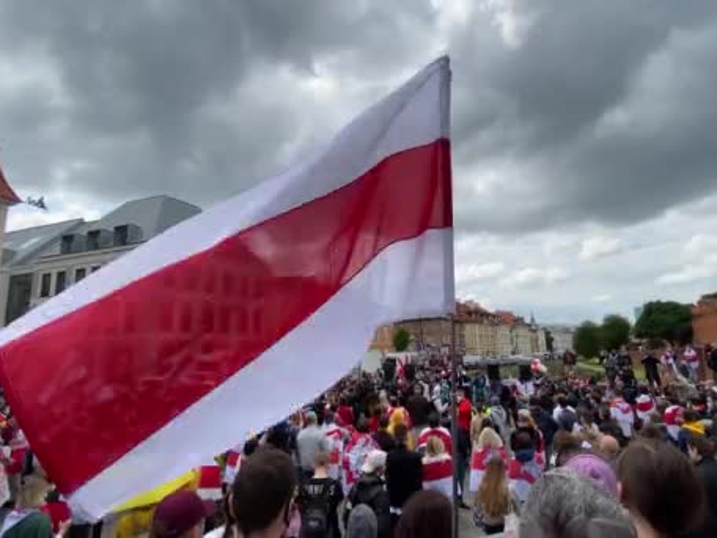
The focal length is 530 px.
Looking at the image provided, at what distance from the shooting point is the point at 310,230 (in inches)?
139

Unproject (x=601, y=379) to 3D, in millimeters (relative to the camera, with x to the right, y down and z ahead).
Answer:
(14364, 6538, 30277)

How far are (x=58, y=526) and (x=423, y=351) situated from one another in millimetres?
60884

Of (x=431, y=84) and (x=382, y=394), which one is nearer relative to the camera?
(x=431, y=84)

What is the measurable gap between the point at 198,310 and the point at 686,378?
93.6 feet

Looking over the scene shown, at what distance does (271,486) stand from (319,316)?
122 cm

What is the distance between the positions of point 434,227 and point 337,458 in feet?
17.7

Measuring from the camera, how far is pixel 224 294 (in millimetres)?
3177

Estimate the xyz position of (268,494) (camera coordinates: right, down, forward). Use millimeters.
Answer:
(-387, 974, 2302)

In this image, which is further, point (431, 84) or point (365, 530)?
point (365, 530)

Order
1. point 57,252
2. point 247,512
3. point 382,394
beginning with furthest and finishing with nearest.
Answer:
point 57,252
point 382,394
point 247,512

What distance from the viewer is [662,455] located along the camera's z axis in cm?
222

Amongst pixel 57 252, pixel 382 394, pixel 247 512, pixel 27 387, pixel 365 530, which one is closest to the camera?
pixel 247 512

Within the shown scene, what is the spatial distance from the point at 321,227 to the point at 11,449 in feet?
30.8

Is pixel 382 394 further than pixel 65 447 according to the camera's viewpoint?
Yes

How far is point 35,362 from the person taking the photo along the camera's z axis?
9.24 ft

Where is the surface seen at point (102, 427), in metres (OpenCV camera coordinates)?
(-1.26, 0.78, 2.69)

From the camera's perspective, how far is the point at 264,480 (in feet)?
7.62

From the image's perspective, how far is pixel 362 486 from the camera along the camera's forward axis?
5375 millimetres

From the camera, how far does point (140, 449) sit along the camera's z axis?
2730mm

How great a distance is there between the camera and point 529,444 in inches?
259

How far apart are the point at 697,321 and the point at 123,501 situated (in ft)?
181

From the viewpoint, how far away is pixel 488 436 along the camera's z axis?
6419 millimetres
